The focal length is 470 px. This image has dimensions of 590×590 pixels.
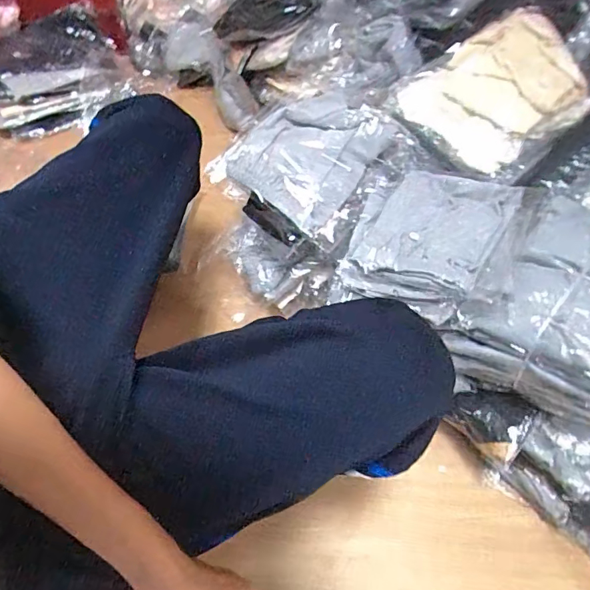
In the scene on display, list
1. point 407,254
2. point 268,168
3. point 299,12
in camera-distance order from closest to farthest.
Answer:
point 407,254
point 268,168
point 299,12

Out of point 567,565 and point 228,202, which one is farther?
point 228,202

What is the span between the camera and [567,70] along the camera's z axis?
2.570 ft

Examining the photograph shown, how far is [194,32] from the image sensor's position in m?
1.32

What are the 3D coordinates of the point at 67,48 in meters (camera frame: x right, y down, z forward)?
(-0.642, -0.694, 1.339)

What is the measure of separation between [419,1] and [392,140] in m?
0.41

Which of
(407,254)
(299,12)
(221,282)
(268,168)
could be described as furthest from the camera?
(299,12)

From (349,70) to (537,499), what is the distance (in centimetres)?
90.7

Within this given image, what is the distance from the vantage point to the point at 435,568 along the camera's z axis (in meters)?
0.70

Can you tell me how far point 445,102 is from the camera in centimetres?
83.3

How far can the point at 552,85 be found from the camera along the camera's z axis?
2.590 ft

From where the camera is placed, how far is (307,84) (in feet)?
2.72

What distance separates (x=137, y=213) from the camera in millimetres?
609

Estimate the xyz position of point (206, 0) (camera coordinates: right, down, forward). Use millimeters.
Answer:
(-283, -943, 1527)

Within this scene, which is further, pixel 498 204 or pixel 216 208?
pixel 216 208

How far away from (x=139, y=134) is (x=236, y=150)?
0.18 metres

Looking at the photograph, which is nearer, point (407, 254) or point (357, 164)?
point (407, 254)

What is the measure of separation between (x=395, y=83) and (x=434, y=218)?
0.30 m

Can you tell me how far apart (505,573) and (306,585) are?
30.0cm

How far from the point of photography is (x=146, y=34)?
1.42m

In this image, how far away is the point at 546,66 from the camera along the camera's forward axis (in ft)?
2.57

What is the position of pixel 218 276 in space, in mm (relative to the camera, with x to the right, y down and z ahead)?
(-152, -38, 938)

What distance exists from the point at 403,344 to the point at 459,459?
1.643ft
